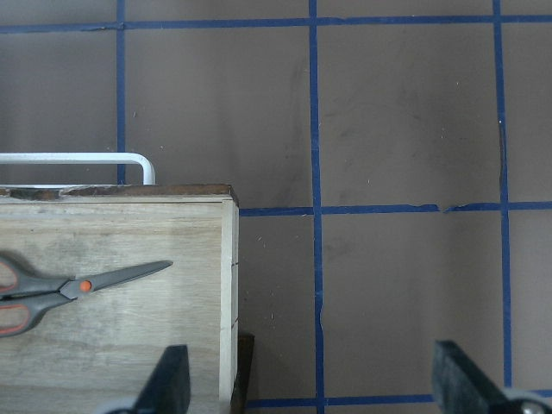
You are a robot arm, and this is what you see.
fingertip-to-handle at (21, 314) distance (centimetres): 33.6
